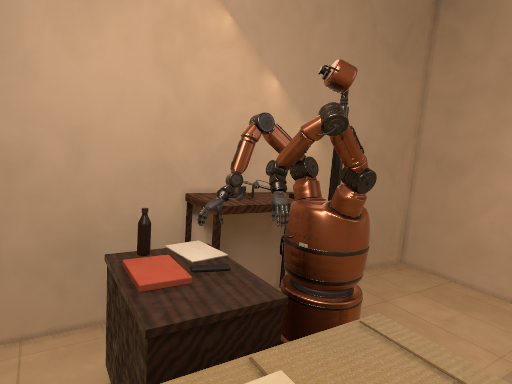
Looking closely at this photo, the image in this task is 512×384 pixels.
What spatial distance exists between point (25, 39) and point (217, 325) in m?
1.632

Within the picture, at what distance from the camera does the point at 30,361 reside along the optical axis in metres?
1.668

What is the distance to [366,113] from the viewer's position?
302.1 centimetres

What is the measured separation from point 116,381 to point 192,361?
21.22 inches

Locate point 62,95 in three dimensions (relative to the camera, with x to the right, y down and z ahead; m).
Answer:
(-1.009, -0.503, 1.752)

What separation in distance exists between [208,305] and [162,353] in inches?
7.84

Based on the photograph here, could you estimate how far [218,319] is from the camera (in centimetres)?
108.8

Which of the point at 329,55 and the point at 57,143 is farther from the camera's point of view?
the point at 329,55

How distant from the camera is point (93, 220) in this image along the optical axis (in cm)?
192.7

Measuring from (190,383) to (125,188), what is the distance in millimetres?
1416

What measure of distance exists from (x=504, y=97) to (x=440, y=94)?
0.559 metres

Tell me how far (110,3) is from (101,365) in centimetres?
188.3

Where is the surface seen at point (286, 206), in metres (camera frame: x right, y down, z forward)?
(0.113, 0.054, 1.247)

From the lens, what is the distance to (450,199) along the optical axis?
3.218 metres

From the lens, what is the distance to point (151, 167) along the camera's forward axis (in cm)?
205.9

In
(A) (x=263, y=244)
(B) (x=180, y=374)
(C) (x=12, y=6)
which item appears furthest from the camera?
(A) (x=263, y=244)

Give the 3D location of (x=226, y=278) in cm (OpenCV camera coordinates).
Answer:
(-12.0, 35.1, 136.6)

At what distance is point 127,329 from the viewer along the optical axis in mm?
1199

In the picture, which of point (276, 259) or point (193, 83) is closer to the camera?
point (193, 83)

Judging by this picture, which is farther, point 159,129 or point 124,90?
point 159,129

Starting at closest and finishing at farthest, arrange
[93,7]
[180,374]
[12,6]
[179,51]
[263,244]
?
[180,374], [12,6], [93,7], [179,51], [263,244]

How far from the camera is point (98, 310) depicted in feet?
6.626

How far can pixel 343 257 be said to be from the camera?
1438 millimetres
